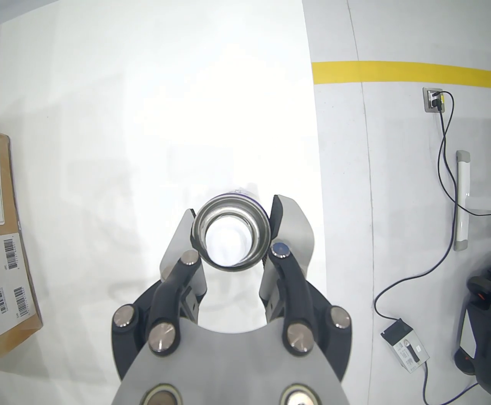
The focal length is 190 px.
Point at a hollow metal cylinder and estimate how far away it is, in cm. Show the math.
Position in the image: (221, 208)
Edge pixels: (204, 204), (259, 260)
Size in pixels = √((259 − 204)² + (260 − 204)²) = 78 px
Actual size ≈ 4.1 cm
Distance = focal length × actual size / size in pixels = 190 × 4.1 / 78 = 10.0 cm
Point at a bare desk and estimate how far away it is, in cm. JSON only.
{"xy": [153, 95], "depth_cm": 18.2}
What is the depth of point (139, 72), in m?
0.18
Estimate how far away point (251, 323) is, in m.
0.20
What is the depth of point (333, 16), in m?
0.78
